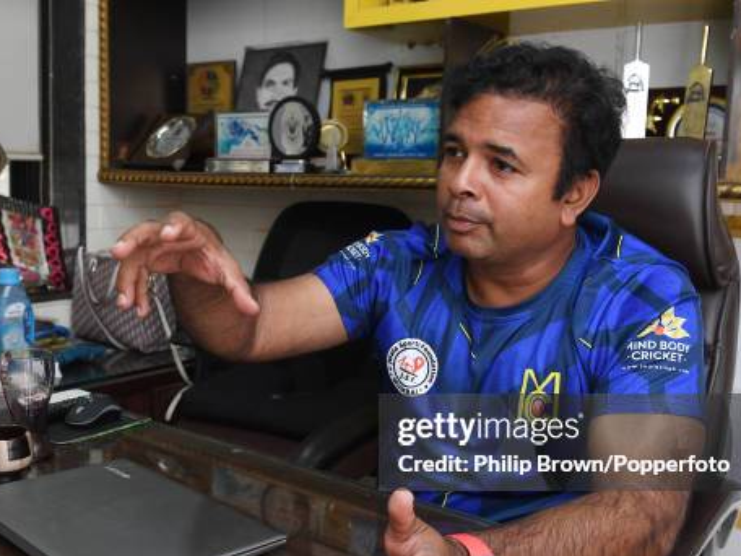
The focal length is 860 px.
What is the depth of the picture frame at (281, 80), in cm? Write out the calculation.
Edge pixels: (238, 74), (323, 74)
True size ≈ 30.9 cm
Apparent size = 323 - 238 = 85 px
Depth = focal length * true size / apparent size = 860 * 30.9 / 85 = 312.6 cm
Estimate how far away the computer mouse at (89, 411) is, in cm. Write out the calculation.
Edge pixels: (64, 422), (120, 407)
True size ≈ 10.4 cm
Apparent size = sqrt((120 - 64)^2 + (422 - 407)^2) = 58 px
Depth = focal length * true size / apparent size = 860 * 10.4 / 58 = 154.2 cm
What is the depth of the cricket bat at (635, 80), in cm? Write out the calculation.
Edge pixels: (638, 23), (637, 138)
True size ≈ 28.1 cm
Apparent size = sqrt((638 - 637)^2 + (138 - 23)^2) = 115 px
Depth = focal length * true size / apparent size = 860 * 28.1 / 115 = 210.1 cm
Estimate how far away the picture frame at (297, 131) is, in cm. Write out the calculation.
Edge pixels: (294, 95), (294, 159)
True size ≈ 20.7 cm
Apparent size = 159 - 95 = 64 px
Depth = focal length * true size / apparent size = 860 * 20.7 / 64 = 278.2 cm
